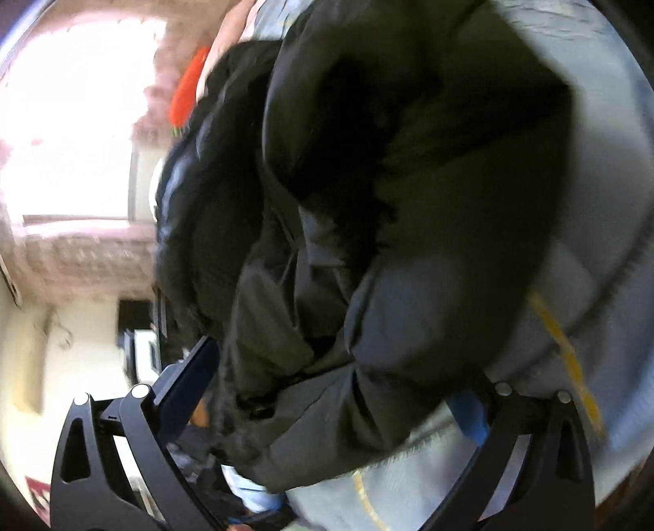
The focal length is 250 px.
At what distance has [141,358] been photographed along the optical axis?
1.34m

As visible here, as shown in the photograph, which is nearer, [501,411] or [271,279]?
[501,411]

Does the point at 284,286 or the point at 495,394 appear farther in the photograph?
the point at 284,286

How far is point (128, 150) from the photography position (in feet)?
3.62

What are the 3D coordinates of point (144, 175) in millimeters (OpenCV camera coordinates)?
(-1194, -608, 1287)

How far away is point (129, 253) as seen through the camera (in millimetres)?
1434

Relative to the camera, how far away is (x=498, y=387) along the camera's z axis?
0.06 meters

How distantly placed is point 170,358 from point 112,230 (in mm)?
1053

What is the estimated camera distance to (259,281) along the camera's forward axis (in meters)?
0.18

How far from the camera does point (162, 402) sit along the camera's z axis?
0.06 meters

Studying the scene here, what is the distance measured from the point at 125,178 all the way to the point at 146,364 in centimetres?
130.5

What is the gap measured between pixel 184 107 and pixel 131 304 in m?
1.76

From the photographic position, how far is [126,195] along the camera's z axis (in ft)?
4.30

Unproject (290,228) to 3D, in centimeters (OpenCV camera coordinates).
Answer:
(-2.7, -3.0, 19.9)

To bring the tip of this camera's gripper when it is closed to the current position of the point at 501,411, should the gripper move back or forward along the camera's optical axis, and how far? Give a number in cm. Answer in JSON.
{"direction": "back", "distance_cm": 7.9}

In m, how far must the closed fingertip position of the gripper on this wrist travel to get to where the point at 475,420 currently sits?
0.09

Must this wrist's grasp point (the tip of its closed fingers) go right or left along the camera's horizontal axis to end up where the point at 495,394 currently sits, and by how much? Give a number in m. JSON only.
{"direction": "right", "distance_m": 0.054}

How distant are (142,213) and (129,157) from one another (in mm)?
445

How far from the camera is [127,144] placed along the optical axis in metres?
1.06

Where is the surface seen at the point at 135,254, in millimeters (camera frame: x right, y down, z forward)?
(-1373, -90, 1460)

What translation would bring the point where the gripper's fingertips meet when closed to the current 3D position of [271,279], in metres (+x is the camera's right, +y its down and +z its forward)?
(-0.038, -0.028, 0.046)

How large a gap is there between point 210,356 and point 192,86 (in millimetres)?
1445

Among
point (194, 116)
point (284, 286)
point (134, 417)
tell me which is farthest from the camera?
point (194, 116)

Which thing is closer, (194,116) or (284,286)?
(284,286)

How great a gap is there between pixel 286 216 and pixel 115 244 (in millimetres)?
1905

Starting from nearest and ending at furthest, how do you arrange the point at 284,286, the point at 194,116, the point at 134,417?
the point at 134,417
the point at 284,286
the point at 194,116

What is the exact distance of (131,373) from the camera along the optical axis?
124.5 centimetres
